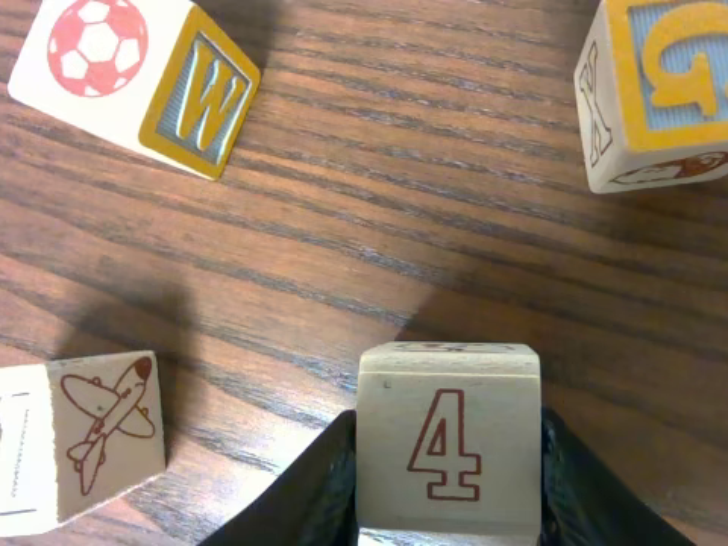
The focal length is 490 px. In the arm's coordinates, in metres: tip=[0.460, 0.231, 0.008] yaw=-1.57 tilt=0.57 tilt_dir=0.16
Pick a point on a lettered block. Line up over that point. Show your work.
Lettered block: at (448, 429)
Where the gripper would land: (437, 451)
Offset right in the image ≈ 0.003 m
Offset up in the image ≈ 0.006 m
Image right, in the arm's axes = (cos(yaw), sin(yaw)) = (cos(-1.57), sin(-1.57)) = (0.001, -1.000)
Image up, in the arm's axes = (-sin(yaw), cos(yaw)) = (1.000, 0.001)
Move = offset right · image right + offset up · image up = 0.003 · (0.001, -1.000) + 0.006 · (1.000, 0.001) = (0.006, -0.003) m
New position = tip + move = (0.460, 0.231) + (0.006, -0.003) = (0.466, 0.228) m
Distance to move = √(0.006² + (-0.003)²) = 0.007 m
Lined up before moving (within 0.02 m)? 0.007 < 0.02, so yes
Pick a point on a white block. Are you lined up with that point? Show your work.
White block: at (59, 419)
Where the gripper would land: (437, 451)
Offset right in the image ≈ -0.068 m
Offset up in the image ≈ 0.006 m
Image right, in the arm's axes = (cos(yaw), sin(yaw)) = (cos(-1.57), sin(-1.57)) = (0.001, -1.000)
Image up, in the arm's axes = (-sin(yaw), cos(yaw)) = (1.000, 0.001)
Move = offset right · image right + offset up · image up = -0.068 · (0.001, -1.000) + 0.006 · (1.000, 0.001) = (0.006, 0.068) m
New position = tip + move = (0.460, 0.231) + (0.006, 0.068) = (0.466, 0.299) m
Distance to move = √(0.006² + 0.068²) = 0.068 m
Lined up (within 0.02 m)? 0.068 ≥ 0.02, so no
